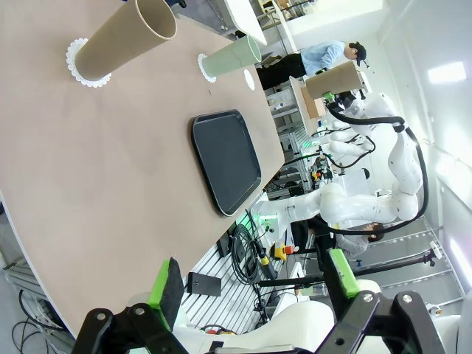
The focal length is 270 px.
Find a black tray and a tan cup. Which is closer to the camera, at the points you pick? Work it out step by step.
Black tray: at (220, 134), depth: about 73.4 cm
Tan cup: at (141, 25), depth: about 27.7 cm
Depths: 27.7 < 73.4
Closer: tan cup
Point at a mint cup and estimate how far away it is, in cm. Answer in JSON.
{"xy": [240, 54], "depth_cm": 67.1}
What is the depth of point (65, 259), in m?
0.281
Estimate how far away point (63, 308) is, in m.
0.255
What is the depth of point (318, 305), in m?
0.452
